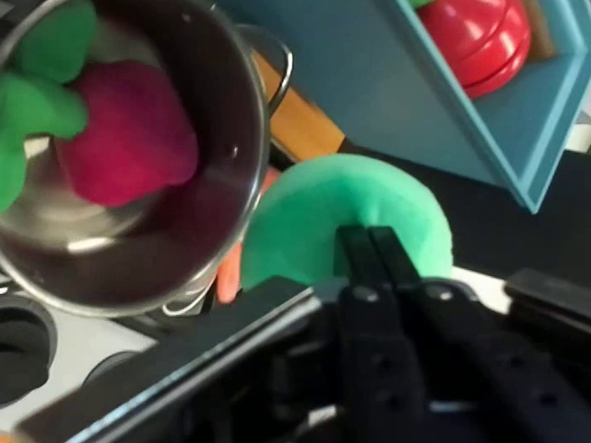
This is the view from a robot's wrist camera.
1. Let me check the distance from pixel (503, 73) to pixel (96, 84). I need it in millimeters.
I'd say 183 millimeters.
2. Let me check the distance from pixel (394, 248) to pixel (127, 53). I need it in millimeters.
I'd say 191 millimeters.
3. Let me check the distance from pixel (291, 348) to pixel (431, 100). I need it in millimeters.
I'd say 183 millimeters.
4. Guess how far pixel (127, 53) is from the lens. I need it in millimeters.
It's roughly 287 millimeters from the lens.
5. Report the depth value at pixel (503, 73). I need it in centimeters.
Close to 28.5 centimeters.
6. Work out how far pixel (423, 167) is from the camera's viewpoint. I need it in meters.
Estimated at 0.373 meters.
